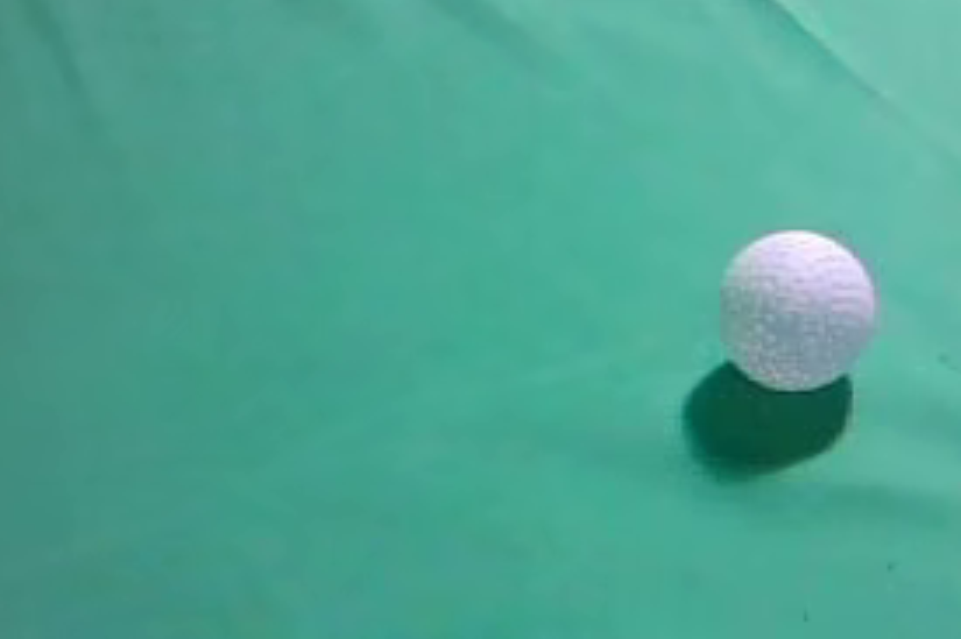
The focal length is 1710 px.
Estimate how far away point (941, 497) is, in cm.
41.5
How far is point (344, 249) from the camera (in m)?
0.50
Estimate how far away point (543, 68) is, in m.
0.57
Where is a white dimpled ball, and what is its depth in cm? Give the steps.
Pixel: (798, 291)
Edges: (798, 232), (798, 389)
Size in the image = 389 - 232 = 157 px
Real size ≈ 3.9 cm
Depth = focal length · real size / size in the image = 1710 · 3.9 / 157 = 42.5 cm
